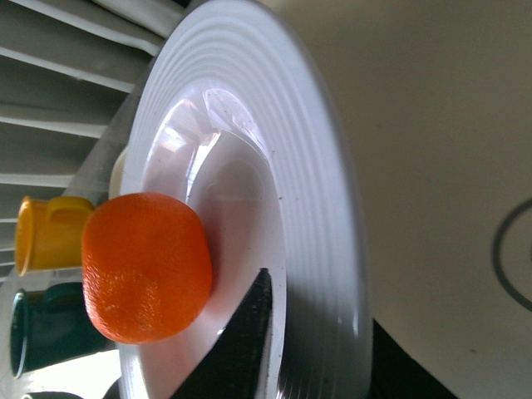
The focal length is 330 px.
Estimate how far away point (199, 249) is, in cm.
15.9
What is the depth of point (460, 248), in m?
0.10
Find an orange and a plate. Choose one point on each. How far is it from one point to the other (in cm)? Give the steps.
Orange: pixel (146, 259), depth ≈ 14.3 cm
Plate: pixel (237, 136), depth ≈ 15.2 cm
Difference in the image plane ≈ 6.7 cm
Depth difference = 15.2 − 14.3 = 0.9 cm
Straight-line distance = √(difference in the image plane² + depth difference²) = √(6.7² + 0.9²) = 6.8 cm
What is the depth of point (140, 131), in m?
0.20
